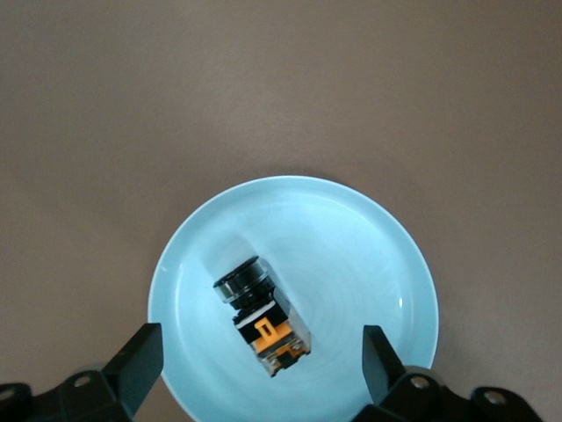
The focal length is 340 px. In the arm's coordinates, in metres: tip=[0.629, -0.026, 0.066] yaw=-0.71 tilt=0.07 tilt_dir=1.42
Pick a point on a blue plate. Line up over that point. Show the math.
Blue plate: pixel (369, 256)
Spot straight below the gripper: (269, 317)
Gap right in the image ~ 0.065 m
Gap up in the image ~ 0.032 m
Image right, in the arm's axes = (cos(yaw), sin(yaw)) = (cos(-0.71), sin(-0.71)) = (0.758, -0.652)
Image up, in the arm's axes = (-sin(yaw), cos(yaw)) = (0.652, 0.758)
Move = gap right * image right + gap up * image up = 0.065 * (0.758, -0.652) + 0.032 * (0.652, 0.758) = (0.070, -0.018) m
Target = tip + move = (0.629, -0.026) + (0.070, -0.018) = (0.699, -0.044) m
Distance to move = sqrt(0.070**2 + (-0.018)**2) = 0.072 m
Lined up to begin with (within 0.02 m)? 0.072 >= 0.02, so no
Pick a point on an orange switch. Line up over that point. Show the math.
Orange switch: pixel (261, 314)
Spot straight below the gripper: (269, 317)
Gap right in the image ~ -0.005 m
Gap up in the image ~ 0.002 m
Image right, in the arm's axes = (cos(yaw), sin(yaw)) = (cos(-0.71), sin(-0.71)) = (0.758, -0.652)
Image up, in the arm's axes = (-sin(yaw), cos(yaw)) = (0.652, 0.758)
Move = gap right * image right + gap up * image up = -0.005 * (0.758, -0.652) + 0.002 * (0.652, 0.758) = (-0.002, 0.005) m
Target = tip + move = (0.629, -0.026) + (-0.002, 0.005) = (0.627, -0.021) m
Distance to move = sqrt((-0.002)**2 + 0.005**2) = 0.005 m
Lined up to begin with (within 0.02 m)? 0.005 < 0.02, so yes
